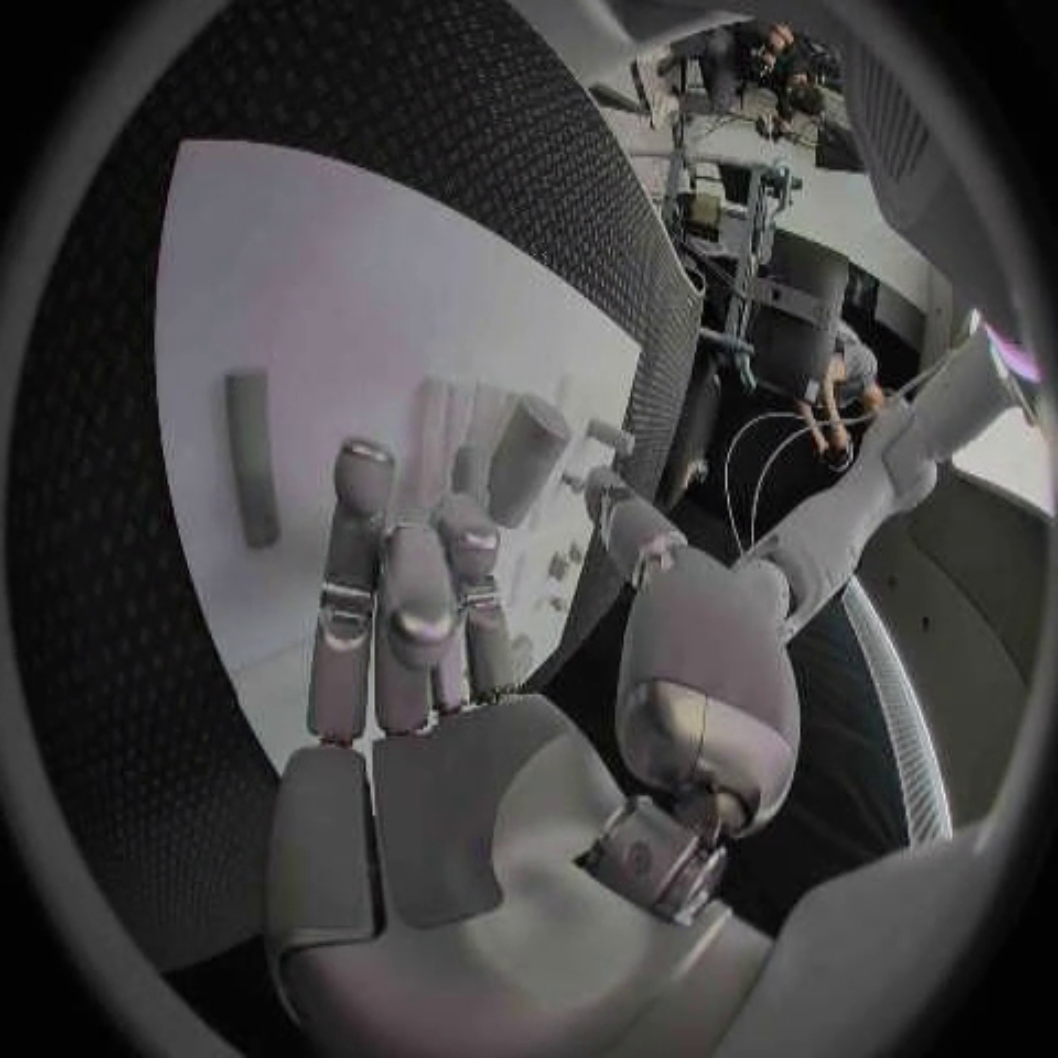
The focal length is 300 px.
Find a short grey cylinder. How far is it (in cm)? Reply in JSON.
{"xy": [534, 439], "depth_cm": 14.3}
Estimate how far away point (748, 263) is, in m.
0.728
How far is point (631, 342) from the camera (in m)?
0.279
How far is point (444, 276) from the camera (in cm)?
11.3
